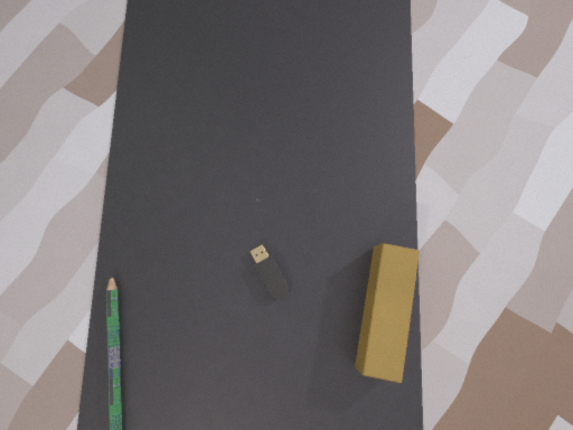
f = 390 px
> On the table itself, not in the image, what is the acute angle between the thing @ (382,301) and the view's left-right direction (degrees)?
79
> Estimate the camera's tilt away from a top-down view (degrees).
10
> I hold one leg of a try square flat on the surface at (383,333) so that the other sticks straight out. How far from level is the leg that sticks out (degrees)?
90
